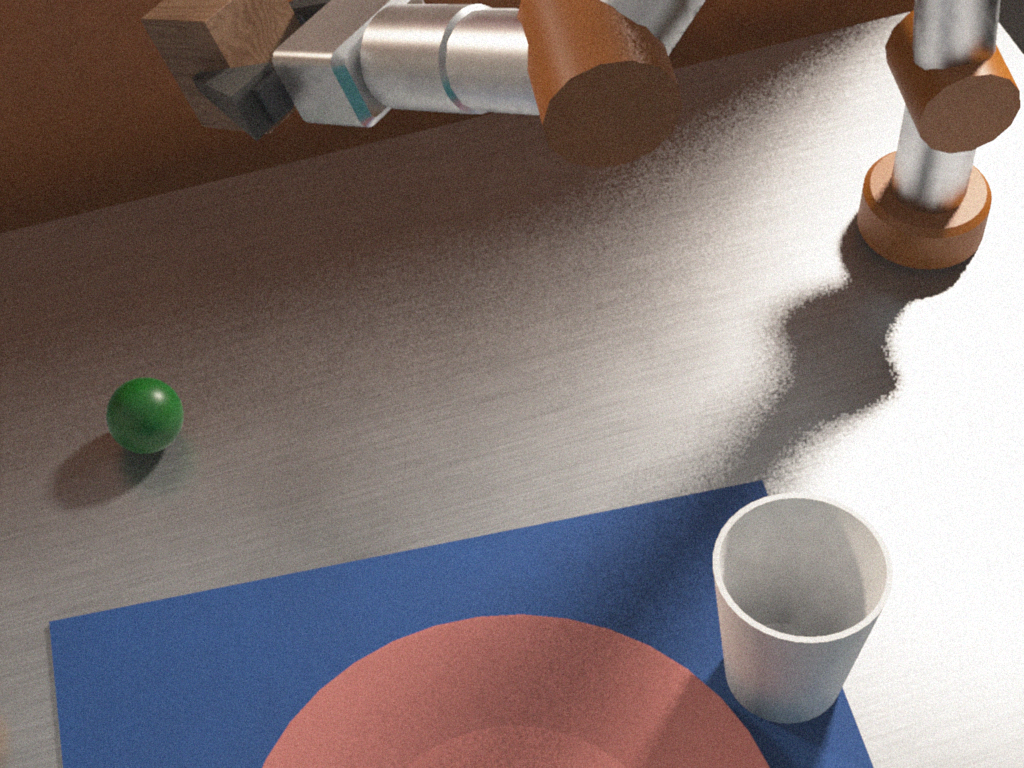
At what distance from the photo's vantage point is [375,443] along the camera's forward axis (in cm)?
110.6

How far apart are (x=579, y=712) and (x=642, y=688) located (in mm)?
34

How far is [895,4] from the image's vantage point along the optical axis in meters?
1.384

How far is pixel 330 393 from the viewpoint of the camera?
1129 mm

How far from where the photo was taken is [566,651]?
0.996m

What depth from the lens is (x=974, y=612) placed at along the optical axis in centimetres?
102.9

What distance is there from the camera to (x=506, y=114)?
4.184 feet

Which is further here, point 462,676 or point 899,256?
point 899,256

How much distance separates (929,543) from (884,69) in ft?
1.250

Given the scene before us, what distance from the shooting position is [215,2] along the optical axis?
96.8cm

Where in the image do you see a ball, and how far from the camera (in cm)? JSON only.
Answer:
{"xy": [144, 415], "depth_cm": 107.3}

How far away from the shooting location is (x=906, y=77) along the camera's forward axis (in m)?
1.101

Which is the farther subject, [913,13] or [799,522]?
[913,13]

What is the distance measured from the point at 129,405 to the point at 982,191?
520mm

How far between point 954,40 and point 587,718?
0.416 meters

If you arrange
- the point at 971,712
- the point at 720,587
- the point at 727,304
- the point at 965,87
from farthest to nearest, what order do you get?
1. the point at 727,304
2. the point at 965,87
3. the point at 971,712
4. the point at 720,587

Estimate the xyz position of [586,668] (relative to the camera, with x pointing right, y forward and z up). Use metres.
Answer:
(0.038, 0.992, -0.145)

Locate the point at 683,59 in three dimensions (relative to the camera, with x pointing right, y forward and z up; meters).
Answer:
(0.119, 1.356, 0.225)
